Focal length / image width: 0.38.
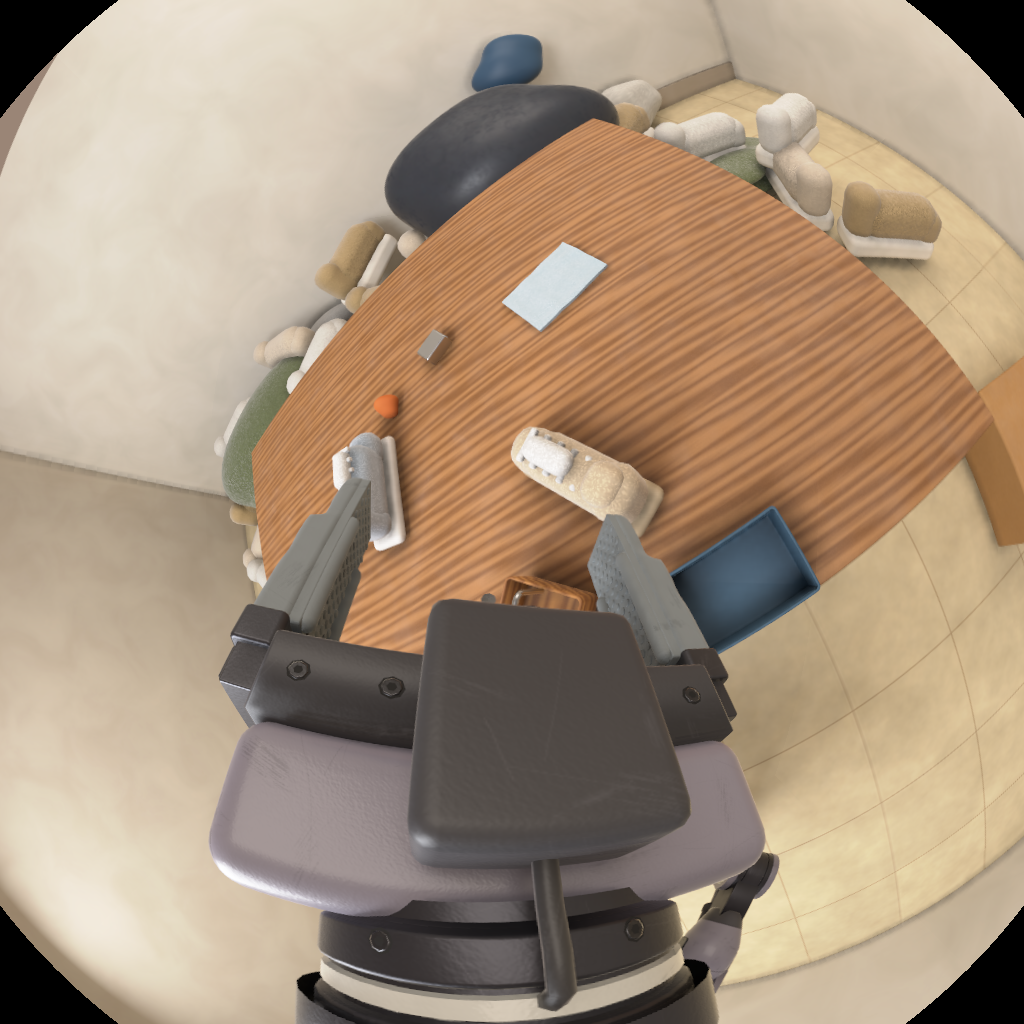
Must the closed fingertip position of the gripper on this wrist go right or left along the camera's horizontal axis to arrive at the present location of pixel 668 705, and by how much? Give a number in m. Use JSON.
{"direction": "right", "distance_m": 0.042}

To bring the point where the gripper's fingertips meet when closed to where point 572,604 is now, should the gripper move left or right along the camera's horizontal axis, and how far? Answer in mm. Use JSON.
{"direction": "right", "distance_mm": 78}

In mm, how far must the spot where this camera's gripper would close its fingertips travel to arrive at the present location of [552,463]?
208

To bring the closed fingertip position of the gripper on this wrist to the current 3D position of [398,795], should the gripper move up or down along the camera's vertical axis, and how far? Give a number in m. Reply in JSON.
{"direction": "down", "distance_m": 0.036}

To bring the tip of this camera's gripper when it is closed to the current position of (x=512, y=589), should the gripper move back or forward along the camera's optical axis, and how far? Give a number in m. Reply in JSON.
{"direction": "forward", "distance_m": 0.266}

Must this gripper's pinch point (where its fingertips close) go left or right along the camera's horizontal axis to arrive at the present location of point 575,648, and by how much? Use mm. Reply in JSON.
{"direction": "right", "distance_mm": 19}

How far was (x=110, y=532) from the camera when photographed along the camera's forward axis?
1470mm

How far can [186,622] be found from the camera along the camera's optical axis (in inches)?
67.03

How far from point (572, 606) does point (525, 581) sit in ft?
0.222

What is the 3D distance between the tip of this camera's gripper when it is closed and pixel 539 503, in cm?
31.1

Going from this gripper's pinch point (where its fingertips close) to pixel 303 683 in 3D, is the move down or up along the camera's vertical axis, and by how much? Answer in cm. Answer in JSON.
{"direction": "down", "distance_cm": 2.5}

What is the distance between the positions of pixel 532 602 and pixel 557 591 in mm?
77

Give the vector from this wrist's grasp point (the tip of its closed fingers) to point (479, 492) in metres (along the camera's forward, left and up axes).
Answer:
(0.354, 0.033, 0.031)

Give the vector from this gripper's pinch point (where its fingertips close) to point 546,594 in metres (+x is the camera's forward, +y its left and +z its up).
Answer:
(0.283, -0.050, -0.089)

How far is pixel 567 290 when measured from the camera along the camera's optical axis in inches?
19.00

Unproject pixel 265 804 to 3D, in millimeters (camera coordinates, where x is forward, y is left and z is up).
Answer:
(36, 35, -42)

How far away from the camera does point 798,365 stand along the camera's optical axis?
32.5 cm

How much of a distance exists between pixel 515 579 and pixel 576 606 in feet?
0.255

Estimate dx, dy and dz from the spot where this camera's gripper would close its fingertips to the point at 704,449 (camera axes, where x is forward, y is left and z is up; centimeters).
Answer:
(21.6, -21.4, 7.2)

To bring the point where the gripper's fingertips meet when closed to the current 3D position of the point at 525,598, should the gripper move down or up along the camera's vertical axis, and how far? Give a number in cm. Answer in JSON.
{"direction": "down", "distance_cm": 9.7}
